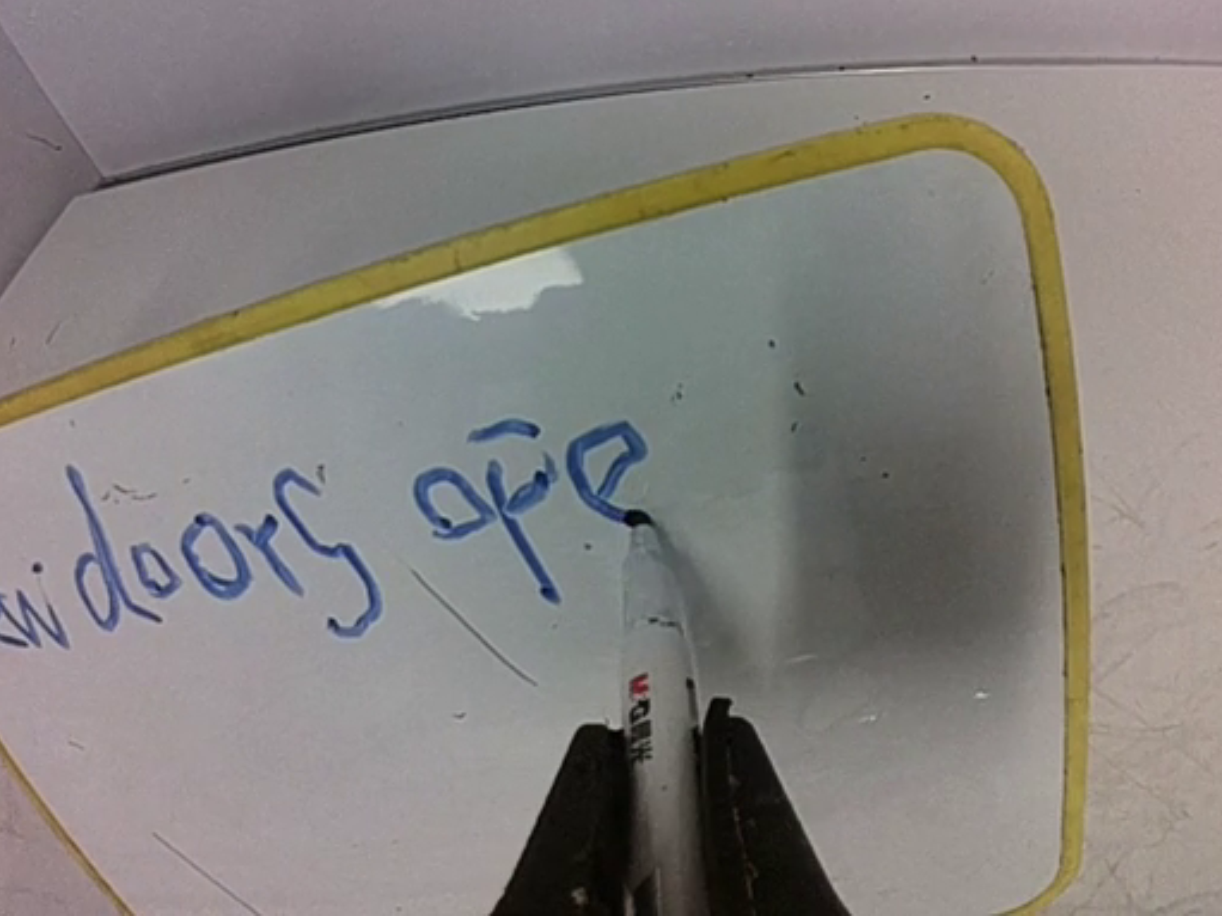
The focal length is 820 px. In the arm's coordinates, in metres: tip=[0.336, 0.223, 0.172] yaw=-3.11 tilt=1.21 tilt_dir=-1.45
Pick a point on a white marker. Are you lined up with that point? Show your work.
White marker: pixel (658, 654)
Spot straight below the gripper: (798, 882)
Gap right in the image ~ -0.003 m
Gap up in the image ~ 0.016 m
Image right, in the arm's axes = (cos(yaw), sin(yaw)) = (cos(-3.11), sin(-3.11)) = (-1.000, -0.032)
Image up, in the arm's axes = (-sin(yaw), cos(yaw)) = (0.032, -1.000)
Move = gap right * image right + gap up * image up = -0.003 * (-1.000, -0.032) + 0.016 * (0.032, -1.000) = (0.004, -0.016) m
New position = tip + move = (0.336, 0.223) + (0.004, -0.016) = (0.340, 0.207) m
Length of the move = sqrt(0.004**2 + (-0.016)**2) = 0.016 m
Lined up (within 0.02 m)? 0.016 < 0.02, so yes
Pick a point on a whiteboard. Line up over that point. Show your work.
Whiteboard: pixel (271, 599)
Spot straight below the gripper: (798, 882)
Gap right in the image ~ -0.090 m
Gap up in the image ~ 0.040 m
Image right, in the arm's axes = (cos(yaw), sin(yaw)) = (cos(-3.11), sin(-3.11)) = (-1.000, -0.032)
Image up, in the arm's axes = (-sin(yaw), cos(yaw)) = (0.032, -1.000)
Move = gap right * image right + gap up * image up = -0.090 * (-1.000, -0.032) + 0.040 * (0.032, -1.000) = (0.091, -0.037) m
New position = tip + move = (0.336, 0.223) + (0.091, -0.037) = (0.427, 0.186) m
Length of the move = sqrt(0.091**2 + (-0.037)**2) = 0.098 m
Lined up already (within 0.02 m)? 0.098 >= 0.02, so no
